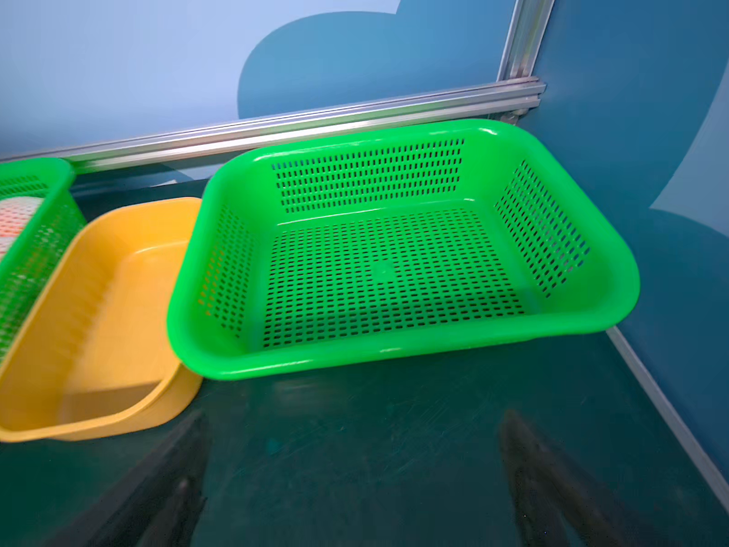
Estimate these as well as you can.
1. Teleop check — nudging the hand 600 mm forward, would it still be short of the perforated green plastic basket seen at 416,240?
Nope
2. For the next grasp on the perforated green plastic basket seen at 416,240, shift left or shift right?
Right, that's it.
